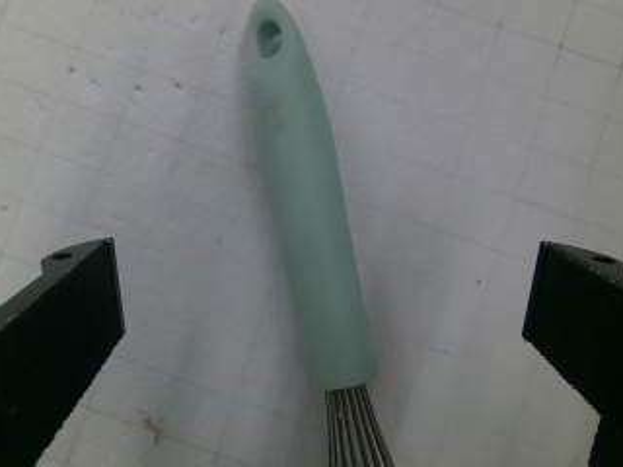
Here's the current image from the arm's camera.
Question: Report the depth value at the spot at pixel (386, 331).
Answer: 15.1 centimeters

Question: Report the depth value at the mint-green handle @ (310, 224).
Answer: 12.9 centimeters

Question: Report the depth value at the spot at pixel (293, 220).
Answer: 13.0 centimeters

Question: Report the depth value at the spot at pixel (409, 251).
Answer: 15.3 centimeters

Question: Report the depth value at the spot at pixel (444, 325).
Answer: 15.3 centimeters

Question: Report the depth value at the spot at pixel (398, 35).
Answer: 15.7 centimeters

